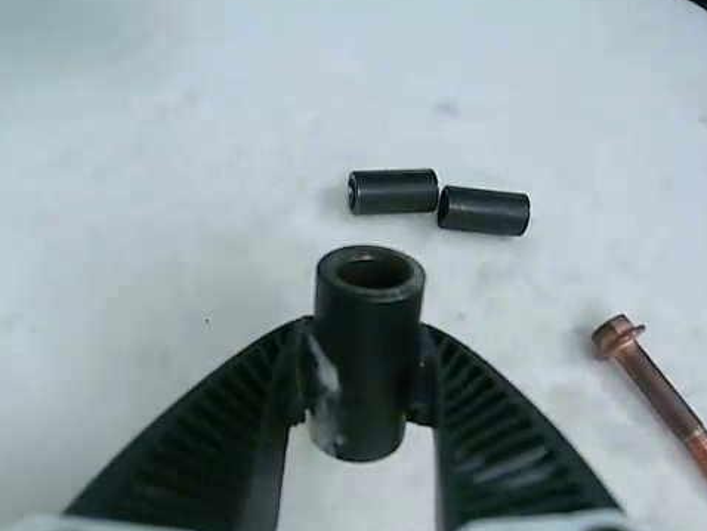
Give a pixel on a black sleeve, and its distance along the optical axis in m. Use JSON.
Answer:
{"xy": [367, 394], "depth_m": 0.122}

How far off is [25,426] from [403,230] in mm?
151

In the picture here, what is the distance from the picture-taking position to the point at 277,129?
0.987ft

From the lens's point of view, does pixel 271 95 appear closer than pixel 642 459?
No

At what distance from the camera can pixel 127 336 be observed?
228mm

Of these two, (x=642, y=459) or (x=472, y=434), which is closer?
(x=472, y=434)

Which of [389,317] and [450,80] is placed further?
[450,80]

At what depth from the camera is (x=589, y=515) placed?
3.22 inches

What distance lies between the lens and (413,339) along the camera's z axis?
0.122 metres

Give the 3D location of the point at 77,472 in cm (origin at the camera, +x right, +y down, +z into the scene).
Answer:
(-8.0, 6.0, 20.0)

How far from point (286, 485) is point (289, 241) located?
95mm

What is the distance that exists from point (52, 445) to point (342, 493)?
0.284 feet

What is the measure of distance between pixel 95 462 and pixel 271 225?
0.107m

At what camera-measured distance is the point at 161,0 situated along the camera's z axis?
0.345 meters

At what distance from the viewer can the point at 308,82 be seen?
1.065 ft

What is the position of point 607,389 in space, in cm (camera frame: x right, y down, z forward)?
(9.3, 4.6, 24.4)

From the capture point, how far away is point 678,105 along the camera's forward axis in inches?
14.33

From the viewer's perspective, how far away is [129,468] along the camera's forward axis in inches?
3.64
